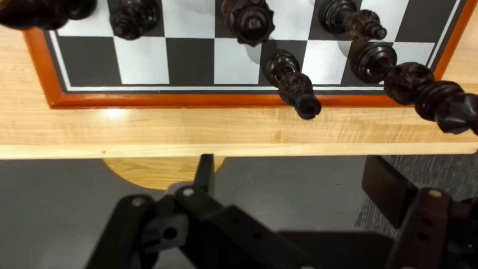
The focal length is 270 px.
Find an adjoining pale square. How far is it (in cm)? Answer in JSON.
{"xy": [142, 53], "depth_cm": 22.6}
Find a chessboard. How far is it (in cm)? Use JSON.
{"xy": [185, 67], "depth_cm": 23.5}
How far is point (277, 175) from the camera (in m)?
1.616
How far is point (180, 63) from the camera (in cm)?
23.3
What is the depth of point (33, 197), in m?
1.480
